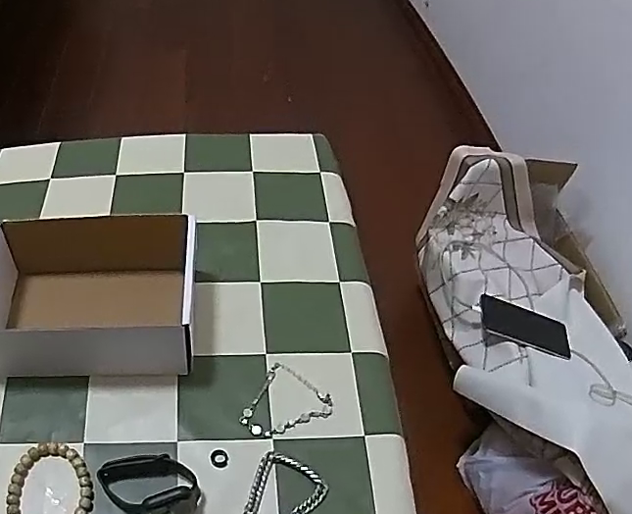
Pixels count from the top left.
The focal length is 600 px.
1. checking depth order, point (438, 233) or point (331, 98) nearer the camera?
Point (438, 233)
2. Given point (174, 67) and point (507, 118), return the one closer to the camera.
Point (507, 118)
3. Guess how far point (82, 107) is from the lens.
1.46 meters
